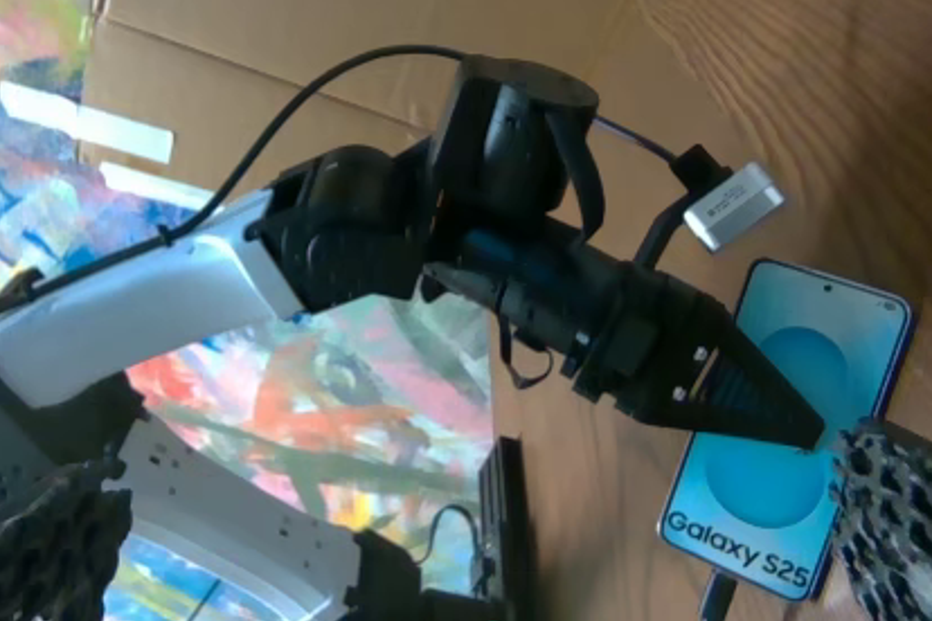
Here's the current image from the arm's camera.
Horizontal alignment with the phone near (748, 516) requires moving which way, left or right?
right

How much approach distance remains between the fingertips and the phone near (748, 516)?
about 18 centimetres

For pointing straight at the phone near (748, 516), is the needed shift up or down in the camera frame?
down

